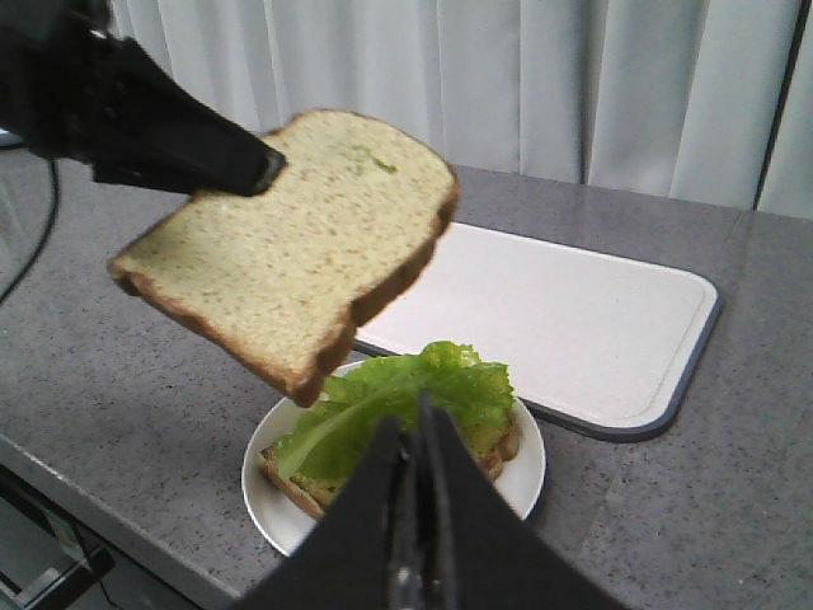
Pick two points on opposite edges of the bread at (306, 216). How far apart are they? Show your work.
Physical span ≈ 13.3 cm
Opposite edges: (207, 337), (384, 123)
Span in the image = √((384 − 207)² + (337 − 123)²) = 278 px
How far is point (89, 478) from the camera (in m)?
0.409
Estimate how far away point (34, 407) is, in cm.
47.5
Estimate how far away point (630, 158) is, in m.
0.757
